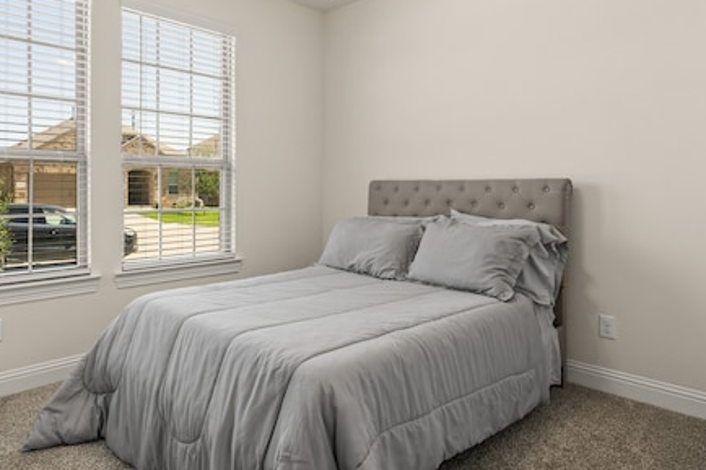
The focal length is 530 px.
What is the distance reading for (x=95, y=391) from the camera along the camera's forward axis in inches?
93.3

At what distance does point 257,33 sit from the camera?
4020 millimetres

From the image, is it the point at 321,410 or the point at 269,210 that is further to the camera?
the point at 269,210

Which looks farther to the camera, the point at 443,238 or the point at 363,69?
the point at 363,69

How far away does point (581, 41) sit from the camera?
314cm

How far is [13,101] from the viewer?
283cm

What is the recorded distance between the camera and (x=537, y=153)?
3370 millimetres

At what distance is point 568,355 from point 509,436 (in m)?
0.99

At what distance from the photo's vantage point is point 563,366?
3247 millimetres

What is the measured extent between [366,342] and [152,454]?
0.94 metres

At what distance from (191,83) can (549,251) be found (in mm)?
2636

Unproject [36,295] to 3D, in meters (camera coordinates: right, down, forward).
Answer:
(-1.83, 0.35, 2.97)

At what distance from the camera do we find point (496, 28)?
11.4ft

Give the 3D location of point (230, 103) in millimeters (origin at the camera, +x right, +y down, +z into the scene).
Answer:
(-943, -1011, 3934)

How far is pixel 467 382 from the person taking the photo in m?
2.23

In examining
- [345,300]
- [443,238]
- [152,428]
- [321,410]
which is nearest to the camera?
[321,410]

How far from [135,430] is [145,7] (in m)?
2.61

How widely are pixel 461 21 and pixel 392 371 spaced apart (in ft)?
8.83

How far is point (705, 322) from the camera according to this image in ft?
9.44

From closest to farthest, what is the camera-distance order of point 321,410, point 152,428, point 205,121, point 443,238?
point 321,410
point 152,428
point 443,238
point 205,121

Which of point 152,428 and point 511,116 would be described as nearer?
point 152,428

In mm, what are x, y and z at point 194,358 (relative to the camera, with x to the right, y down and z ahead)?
(-590, 453, 1964)

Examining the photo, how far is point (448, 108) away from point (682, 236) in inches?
64.0
